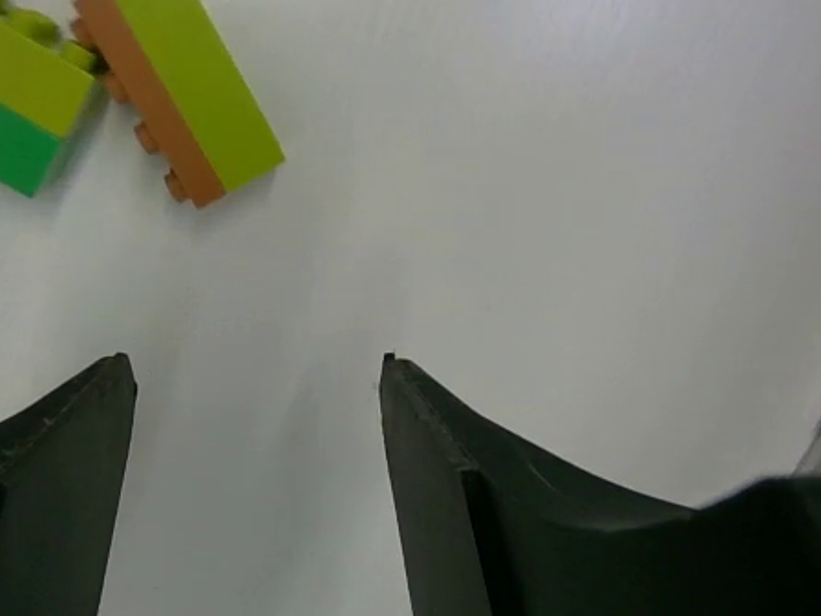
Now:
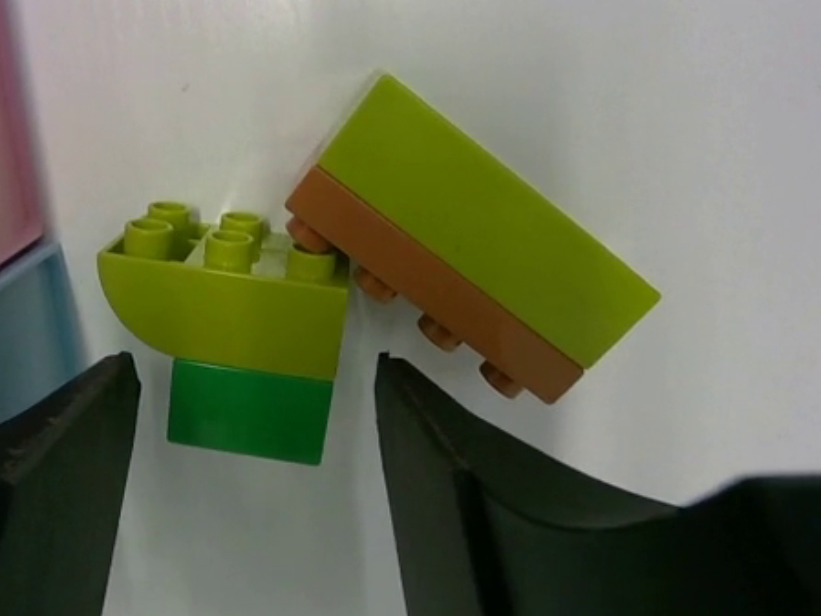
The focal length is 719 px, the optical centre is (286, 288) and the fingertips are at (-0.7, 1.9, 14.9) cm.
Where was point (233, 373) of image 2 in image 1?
out of view
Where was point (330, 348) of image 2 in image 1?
[70, 116]
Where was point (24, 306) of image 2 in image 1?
out of view
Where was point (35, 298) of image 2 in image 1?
out of view
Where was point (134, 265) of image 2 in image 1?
out of view
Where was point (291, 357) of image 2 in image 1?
[41, 111]
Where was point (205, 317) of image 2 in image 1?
out of view
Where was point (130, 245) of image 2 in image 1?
out of view
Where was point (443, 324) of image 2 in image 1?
[152, 133]
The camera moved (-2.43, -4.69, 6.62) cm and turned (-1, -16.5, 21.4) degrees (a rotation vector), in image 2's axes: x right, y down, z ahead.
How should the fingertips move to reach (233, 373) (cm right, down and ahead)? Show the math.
Same point in image 1: out of view, so can't triangulate
Depth by eye ≈ 13.9 cm
Right of the camera = (x - centre x) × depth / focal length = (233 - 286) × 13.9 / 719 = -1.0 cm
Down from the camera = (y - centre y) × depth / focal length = (373 - 288) × 13.9 / 719 = 1.6 cm
Offset = (right, down, depth) - fingertips = (-1.0, 1.6, 13.9) - (-0.7, 1.9, 14.9) = (-0.3, -0.3, -1.0) cm
Between the fingers? yes
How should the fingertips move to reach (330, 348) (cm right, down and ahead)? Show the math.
Same point in image 1: (70, 116)
Lens distortion: small
With the camera's turn undone = (70, 116) rotated by (1, 16.5, -21.4) degrees = (231, 162)
Disparity in y = 162 - 348 = -186 px
Pixels from centre = 162 - 288 = -126 px
Depth = (focal length × move down - pixels from centre × move ahead) / disparity = (719 × (-4.69) - (-126) × 6.62) / (-186) = (-3372.11 - (-834.12)) / (-186) = -2537.99 / (-186) = 13.6 cm
Right of the camera = (x - centre x) × depth / focal length = (330 - 286) × 13.6 / 719 = 0.8 cm
Down from the camera = (y - centre y) × depth / focal length = (348 - 288) × 13.6 / 719 = 1.1 cm
Offset = (right, down, depth) - fingertips = (0.8, 1.1, 13.6) - (-0.7, 1.9, 14.9) = (1.5, -0.8, -1.3) cm
Between the fingers? maybe
